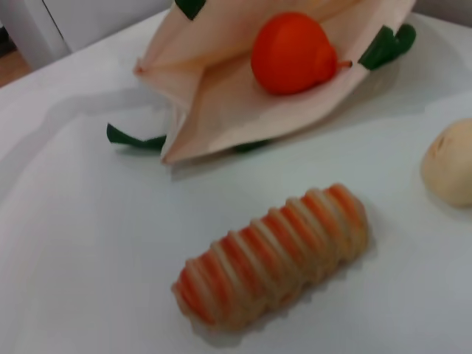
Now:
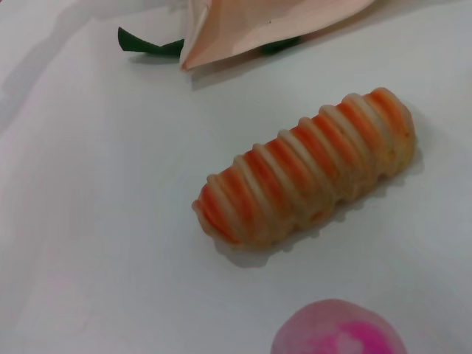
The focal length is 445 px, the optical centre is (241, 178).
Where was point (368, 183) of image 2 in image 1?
[330, 267]
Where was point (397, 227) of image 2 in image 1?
[357, 307]
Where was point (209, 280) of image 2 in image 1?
out of view
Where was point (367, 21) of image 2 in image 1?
[326, 125]
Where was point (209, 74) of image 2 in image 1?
[189, 167]
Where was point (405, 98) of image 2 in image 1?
[360, 192]
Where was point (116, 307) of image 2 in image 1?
out of view
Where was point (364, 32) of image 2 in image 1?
[324, 134]
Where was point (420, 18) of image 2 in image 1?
[370, 123]
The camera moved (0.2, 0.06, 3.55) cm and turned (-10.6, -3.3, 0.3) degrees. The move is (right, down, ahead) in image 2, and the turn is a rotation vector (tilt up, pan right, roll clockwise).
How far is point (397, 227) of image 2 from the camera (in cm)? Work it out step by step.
Match in image 1: (357, 307)
Lens distortion: small
With the camera's turn undone = (357, 307) rotated by (10.6, 3.3, -0.3) degrees = (381, 222)
Parallax in x = 381 - 397 = -16 px
Pixels from centre = 381 - 241 = 140 px
Depth = (focal length * move right - pixels from centre * move ahead) / parallax = (445 * 0.2 - 140 * 3.55) / (-16) = (89 - 497) / (-16) = -408 / (-16) = 25.5 cm
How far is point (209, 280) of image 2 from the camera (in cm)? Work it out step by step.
Match in image 1: out of view, so can't triangulate
Depth ~ 26.9 cm
